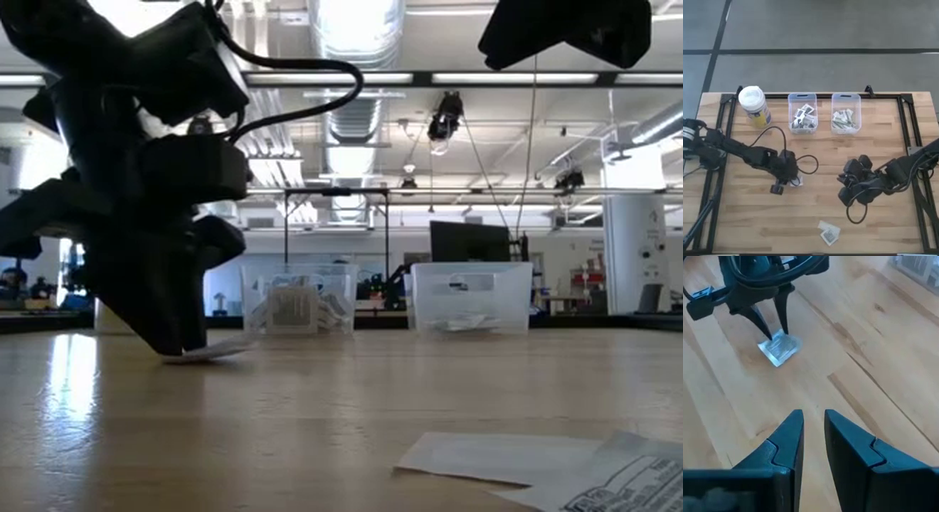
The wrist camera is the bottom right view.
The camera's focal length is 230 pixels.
<question>how far ahead along the gripper direction is the packet at pixel [780, 348]
Answer in inches. Reply in plain English.</question>
<answer>Projected onto the approach axis, the distance from the fingertips to the packet at pixel [780, 348] comes to 9.7 inches.</answer>
<question>Could you work out how far sideways the hand needs to shift to line up with the packet at pixel [780, 348]? Answer in inches. Reply in plain English.</question>
<answer>The horizontal offset in the image from the tool tip to the packet at pixel [780, 348] is 1.4 inches to the left.</answer>
